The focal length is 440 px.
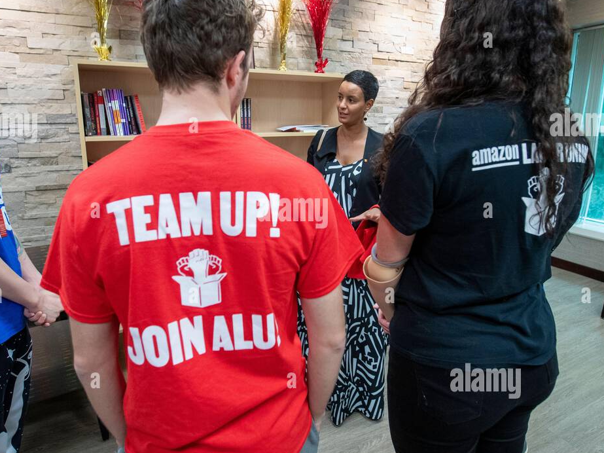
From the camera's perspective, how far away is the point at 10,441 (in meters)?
1.44

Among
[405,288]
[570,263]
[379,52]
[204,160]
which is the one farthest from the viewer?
[570,263]

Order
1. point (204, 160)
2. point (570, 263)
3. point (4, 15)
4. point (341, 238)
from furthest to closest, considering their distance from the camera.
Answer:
point (570, 263) > point (4, 15) > point (341, 238) > point (204, 160)

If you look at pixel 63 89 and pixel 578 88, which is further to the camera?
pixel 578 88

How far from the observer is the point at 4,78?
7.92 feet

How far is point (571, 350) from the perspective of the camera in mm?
3059

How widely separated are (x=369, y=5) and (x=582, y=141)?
10.2 ft

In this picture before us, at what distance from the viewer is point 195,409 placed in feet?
2.38

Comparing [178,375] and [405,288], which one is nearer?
[178,375]

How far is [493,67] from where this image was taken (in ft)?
2.91

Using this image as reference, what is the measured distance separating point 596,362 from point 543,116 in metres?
2.74

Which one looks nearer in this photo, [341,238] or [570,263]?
[341,238]

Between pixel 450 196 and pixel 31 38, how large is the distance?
8.55 ft

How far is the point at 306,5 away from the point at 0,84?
2092 millimetres

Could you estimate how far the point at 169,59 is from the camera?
0.70 m

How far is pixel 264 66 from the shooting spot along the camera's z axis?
128 inches

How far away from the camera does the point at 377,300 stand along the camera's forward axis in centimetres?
111

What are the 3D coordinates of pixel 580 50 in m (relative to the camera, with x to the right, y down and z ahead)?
(2.98, -1.88, 4.83)

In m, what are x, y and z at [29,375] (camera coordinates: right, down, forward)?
(-0.99, 0.54, 1.55)

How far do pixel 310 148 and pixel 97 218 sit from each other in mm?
1944

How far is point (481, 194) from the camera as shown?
87cm

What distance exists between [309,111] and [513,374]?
2.88m

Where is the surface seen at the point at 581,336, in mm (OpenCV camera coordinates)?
(2070, 822, 3260)
